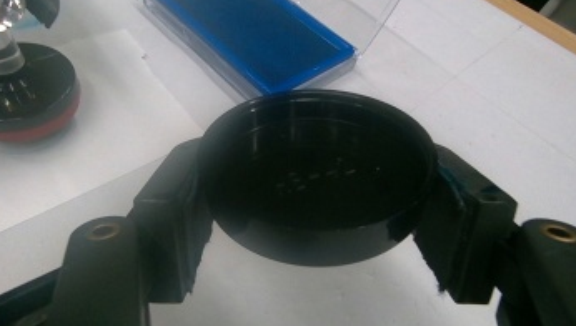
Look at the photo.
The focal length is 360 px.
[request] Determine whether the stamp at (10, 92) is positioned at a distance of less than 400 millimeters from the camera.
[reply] yep
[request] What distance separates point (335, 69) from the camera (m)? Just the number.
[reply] 0.242
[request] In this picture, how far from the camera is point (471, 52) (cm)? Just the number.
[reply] 31.1
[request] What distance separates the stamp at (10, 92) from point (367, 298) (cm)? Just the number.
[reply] 18.0
